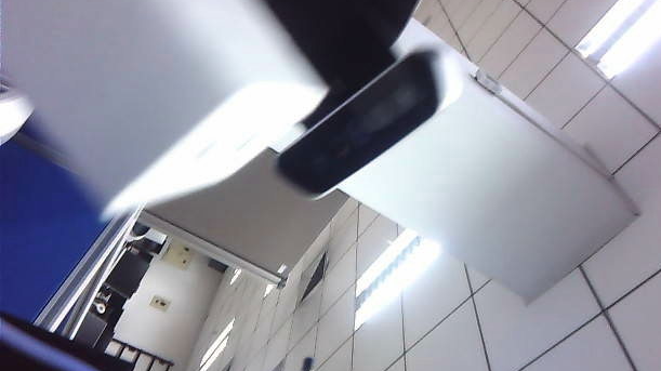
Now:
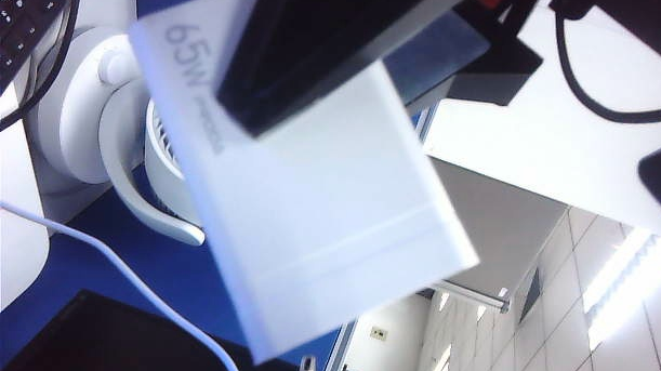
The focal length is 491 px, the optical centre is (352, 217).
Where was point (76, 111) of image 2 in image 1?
out of view
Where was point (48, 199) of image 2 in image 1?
out of view
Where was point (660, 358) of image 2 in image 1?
[405, 340]
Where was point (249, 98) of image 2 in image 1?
moved
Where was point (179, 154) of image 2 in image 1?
out of view
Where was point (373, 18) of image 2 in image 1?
moved
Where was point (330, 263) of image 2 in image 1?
out of view
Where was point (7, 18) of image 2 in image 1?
out of view
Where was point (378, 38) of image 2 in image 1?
moved
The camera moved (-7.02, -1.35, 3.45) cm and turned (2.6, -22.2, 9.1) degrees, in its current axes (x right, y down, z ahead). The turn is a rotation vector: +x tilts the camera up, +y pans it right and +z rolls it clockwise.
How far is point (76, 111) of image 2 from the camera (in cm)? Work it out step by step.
Match in image 1: out of view, so can't triangulate
Estimated depth ~ 59.3 cm
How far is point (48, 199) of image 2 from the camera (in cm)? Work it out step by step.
Match in image 1: out of view, so can't triangulate
Estimated depth ~ 63.6 cm
